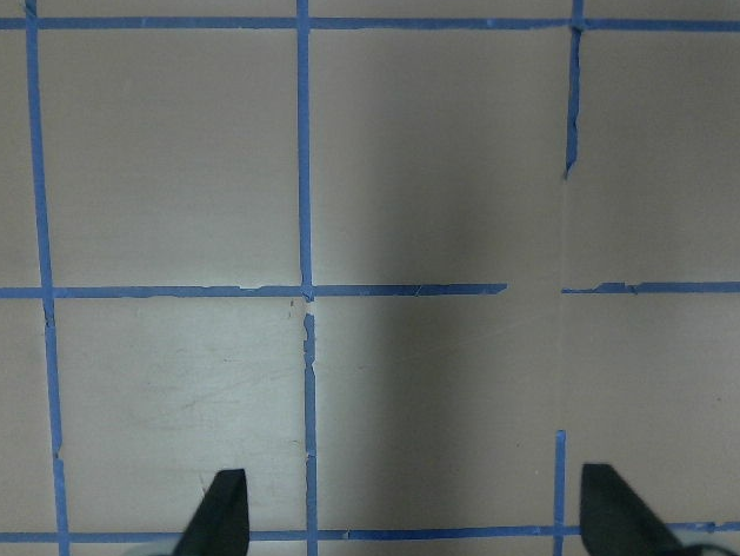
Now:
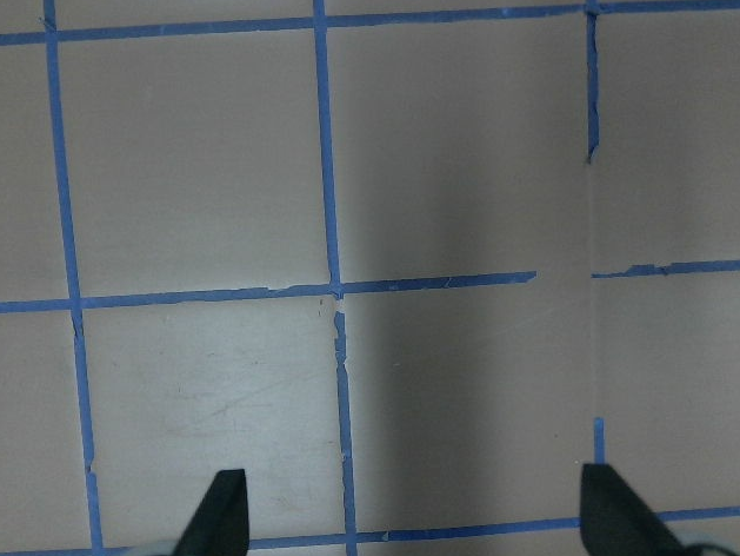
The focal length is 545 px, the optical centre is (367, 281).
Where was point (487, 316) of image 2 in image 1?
[456, 325]
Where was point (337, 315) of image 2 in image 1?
[306, 316]
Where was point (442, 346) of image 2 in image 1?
[410, 353]
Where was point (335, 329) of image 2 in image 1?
[305, 330]
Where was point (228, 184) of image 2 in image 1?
[204, 181]
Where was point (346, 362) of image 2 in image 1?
[314, 363]
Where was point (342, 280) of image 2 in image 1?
[314, 283]
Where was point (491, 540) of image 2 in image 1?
[448, 543]
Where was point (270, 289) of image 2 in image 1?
[241, 287]
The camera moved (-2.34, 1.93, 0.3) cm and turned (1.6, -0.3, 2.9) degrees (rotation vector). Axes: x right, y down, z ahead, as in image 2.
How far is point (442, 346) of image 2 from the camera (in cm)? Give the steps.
Same point in image 1: (410, 353)
Lens distortion: small
Corrected for the turn = (410, 353) rotated by (-1.6, 0.3, -2.9) degrees = (417, 366)
Disparity in x = 417 - 442 = -25 px
Pixels from centre = 417 - 367 = 50 px
Depth = (focal length * move right - pixels from centre * move ahead) / disparity = (545 * (-2.34) - 50 * 0.3) / (-25) = (-1275.3 - 15) / (-25) = -1290.3 / (-25) = 51.6 cm
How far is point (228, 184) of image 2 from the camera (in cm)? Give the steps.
Same point in image 1: (204, 181)
Lens distortion: small
Corrected for the turn = (204, 181) rotated by (-1.6, 0.3, -2.9) degrees = (203, 205)
Disparity in x = 203 - 228 = -25 px
Pixels from centre = 203 - 367 = -164 px
Depth = (focal length * move right - pixels from centre * move ahead) / disparity = (545 * (-2.34) - (-164) * 0.3) / (-25) = (-1275.3 - (-49.2)) / (-25) = -1226.1 / (-25) = 49.0 cm
